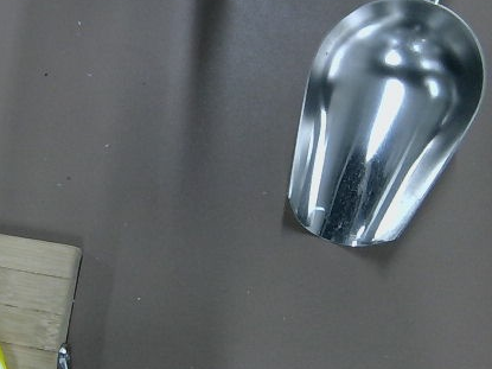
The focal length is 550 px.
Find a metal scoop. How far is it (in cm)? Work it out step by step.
Pixel: (383, 119)
Edge pixels: (327, 37), (477, 112)
Span in the image = √((477 − 327)² + (112 − 37)²) = 168 px
Physical span ≈ 9.6 cm
Distance from the camera = focal length × physical span ÷ span in the image = 550 × 9.6 ÷ 168 = 31.4 cm
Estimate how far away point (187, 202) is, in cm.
36.1
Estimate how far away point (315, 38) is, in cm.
37.1
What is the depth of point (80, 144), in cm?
37.4
